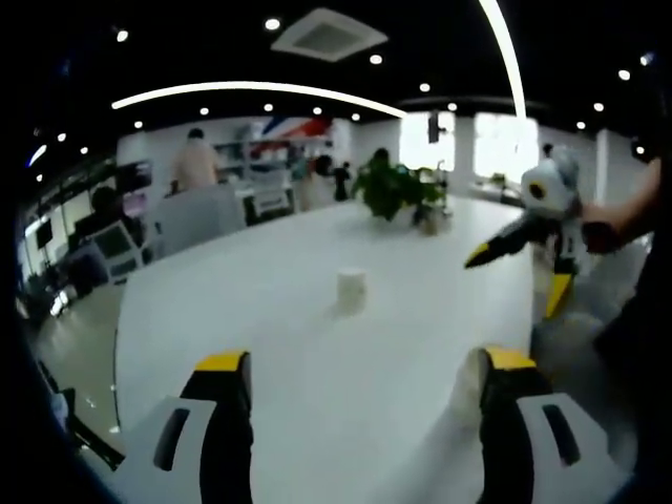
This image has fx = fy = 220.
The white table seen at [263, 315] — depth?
429 millimetres
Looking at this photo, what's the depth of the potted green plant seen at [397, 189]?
791 millimetres
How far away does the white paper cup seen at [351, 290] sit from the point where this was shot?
422 millimetres
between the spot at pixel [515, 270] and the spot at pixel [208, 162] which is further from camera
the spot at pixel [208, 162]
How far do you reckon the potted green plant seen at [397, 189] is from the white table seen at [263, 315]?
622 millimetres
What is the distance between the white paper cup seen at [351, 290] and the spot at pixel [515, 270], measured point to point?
526 millimetres
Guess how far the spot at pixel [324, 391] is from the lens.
274 millimetres
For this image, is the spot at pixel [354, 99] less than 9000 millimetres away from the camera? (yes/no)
yes
